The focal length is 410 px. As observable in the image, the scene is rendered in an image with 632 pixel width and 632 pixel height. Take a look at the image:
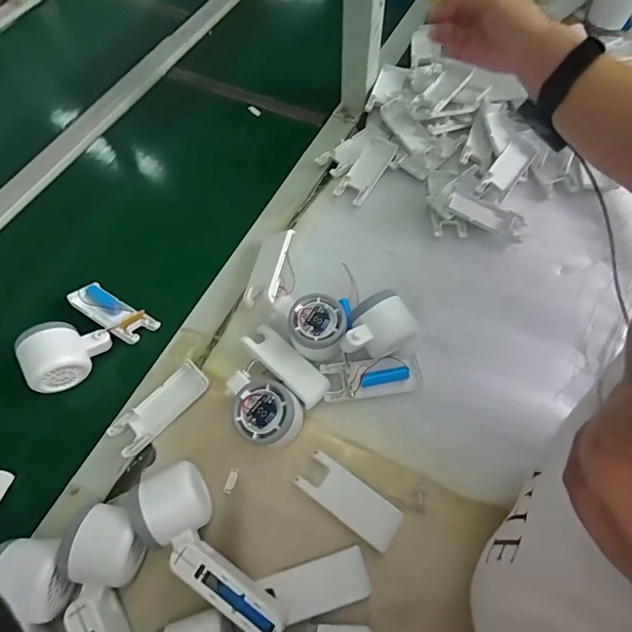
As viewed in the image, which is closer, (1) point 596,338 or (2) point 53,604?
(2) point 53,604

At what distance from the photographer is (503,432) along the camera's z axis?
41.6cm

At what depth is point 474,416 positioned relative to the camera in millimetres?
428

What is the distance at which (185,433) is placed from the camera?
42.5 centimetres

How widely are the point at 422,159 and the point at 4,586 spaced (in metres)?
0.614

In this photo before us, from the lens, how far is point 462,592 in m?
0.358

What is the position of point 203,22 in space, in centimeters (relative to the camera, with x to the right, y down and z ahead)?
(-19.6, -51.2, 72.3)

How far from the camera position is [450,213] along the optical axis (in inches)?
19.79

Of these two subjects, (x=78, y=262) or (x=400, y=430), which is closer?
(x=400, y=430)

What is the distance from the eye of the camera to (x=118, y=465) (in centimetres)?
40.9

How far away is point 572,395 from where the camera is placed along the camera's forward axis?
416 mm

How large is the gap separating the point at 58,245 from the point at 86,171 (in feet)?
0.361

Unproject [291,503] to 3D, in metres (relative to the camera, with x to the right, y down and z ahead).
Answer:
(-0.023, 0.176, 0.389)

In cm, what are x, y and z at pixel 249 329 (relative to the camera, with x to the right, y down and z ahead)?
(-7.4, 1.5, 46.0)

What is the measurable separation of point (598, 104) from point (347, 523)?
17.54 inches

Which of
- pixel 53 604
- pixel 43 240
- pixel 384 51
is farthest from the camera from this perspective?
pixel 384 51

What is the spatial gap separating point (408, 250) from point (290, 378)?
0.725 feet

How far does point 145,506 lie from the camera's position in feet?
1.136

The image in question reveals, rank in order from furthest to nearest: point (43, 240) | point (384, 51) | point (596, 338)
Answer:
point (384, 51), point (43, 240), point (596, 338)

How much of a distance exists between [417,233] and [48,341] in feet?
1.407

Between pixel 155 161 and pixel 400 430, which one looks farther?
pixel 155 161

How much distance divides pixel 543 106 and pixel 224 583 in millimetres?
541

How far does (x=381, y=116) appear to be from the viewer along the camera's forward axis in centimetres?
57.6
